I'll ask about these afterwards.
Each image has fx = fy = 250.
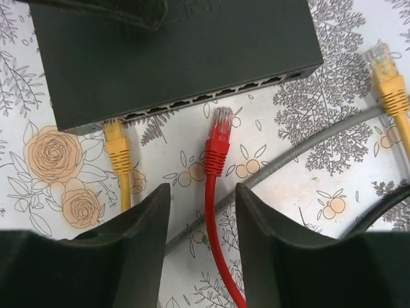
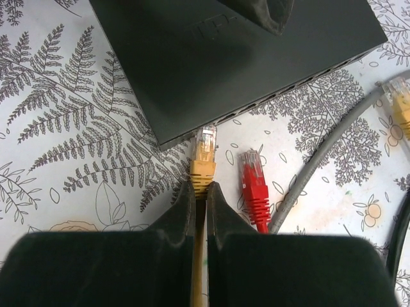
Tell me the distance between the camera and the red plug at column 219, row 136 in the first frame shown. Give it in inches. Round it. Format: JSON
{"value_in": 6}
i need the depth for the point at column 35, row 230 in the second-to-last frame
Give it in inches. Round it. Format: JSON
{"value_in": 7}
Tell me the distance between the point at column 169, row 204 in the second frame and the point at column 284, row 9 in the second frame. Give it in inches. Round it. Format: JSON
{"value_in": 5}
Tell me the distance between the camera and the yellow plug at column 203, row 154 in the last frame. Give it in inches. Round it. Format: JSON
{"value_in": 6}
